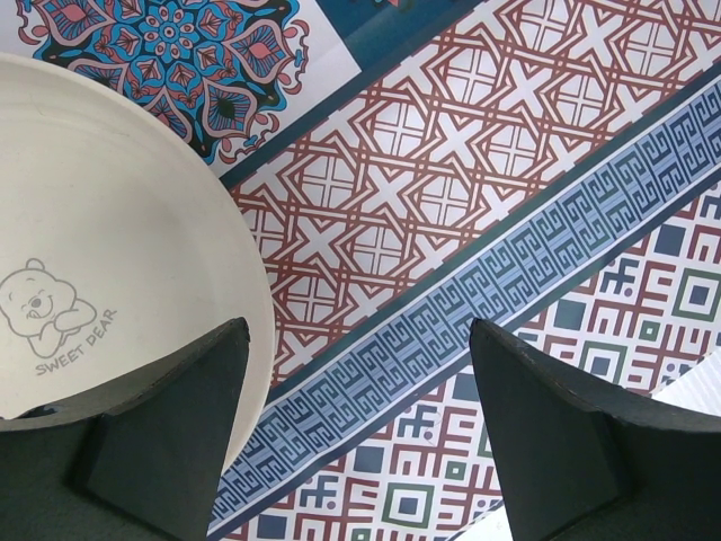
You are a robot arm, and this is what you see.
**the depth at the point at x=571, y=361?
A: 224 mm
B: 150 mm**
A

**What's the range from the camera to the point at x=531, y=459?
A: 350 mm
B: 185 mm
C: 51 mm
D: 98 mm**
D

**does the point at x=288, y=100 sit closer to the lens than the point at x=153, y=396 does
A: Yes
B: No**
B

